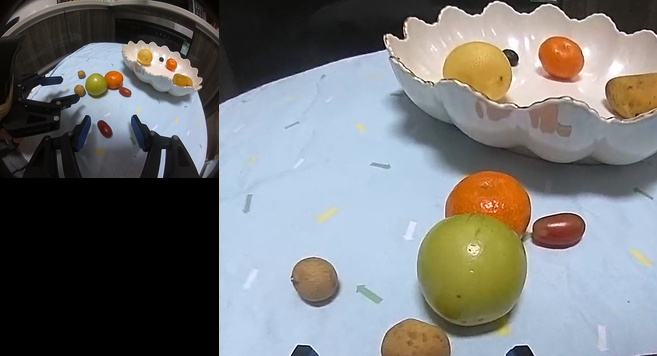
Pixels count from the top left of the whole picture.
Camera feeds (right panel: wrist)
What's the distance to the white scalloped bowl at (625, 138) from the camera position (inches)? 7.8 inches
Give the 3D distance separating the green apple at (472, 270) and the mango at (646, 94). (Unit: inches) 9.4 inches
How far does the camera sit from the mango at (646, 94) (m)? 0.273 metres
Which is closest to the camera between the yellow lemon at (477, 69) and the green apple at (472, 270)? The green apple
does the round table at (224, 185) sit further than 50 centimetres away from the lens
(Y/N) N
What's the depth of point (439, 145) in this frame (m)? 0.282 metres
